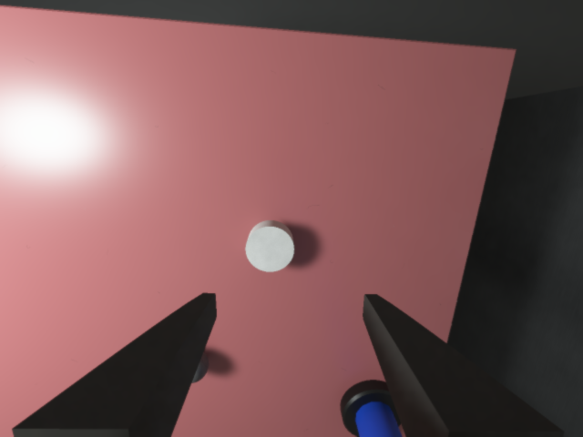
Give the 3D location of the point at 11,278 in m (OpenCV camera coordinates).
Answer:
(-0.349, 0.074, 0.366)

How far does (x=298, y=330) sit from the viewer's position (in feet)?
1.306

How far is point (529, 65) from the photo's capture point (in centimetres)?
113.8

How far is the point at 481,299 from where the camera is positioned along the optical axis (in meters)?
0.712

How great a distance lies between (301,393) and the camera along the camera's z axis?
1.398 feet

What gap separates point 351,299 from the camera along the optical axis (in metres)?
0.388

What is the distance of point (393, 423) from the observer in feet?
1.255

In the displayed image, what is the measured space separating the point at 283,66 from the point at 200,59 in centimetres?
8.7

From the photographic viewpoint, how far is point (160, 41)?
0.995ft

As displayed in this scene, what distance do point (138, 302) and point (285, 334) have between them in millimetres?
198

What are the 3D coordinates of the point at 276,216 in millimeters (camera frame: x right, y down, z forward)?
(-18, -3, 356)

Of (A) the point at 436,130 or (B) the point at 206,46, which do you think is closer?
(B) the point at 206,46

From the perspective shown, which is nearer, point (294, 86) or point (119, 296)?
point (294, 86)

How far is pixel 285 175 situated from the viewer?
34.3 cm

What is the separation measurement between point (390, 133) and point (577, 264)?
433mm

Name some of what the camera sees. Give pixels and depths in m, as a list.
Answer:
- cap [270,246]: 0.337 m

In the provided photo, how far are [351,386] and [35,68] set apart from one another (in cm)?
54.7

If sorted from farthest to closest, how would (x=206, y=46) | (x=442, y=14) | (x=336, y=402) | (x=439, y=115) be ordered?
(x=442, y=14), (x=336, y=402), (x=439, y=115), (x=206, y=46)
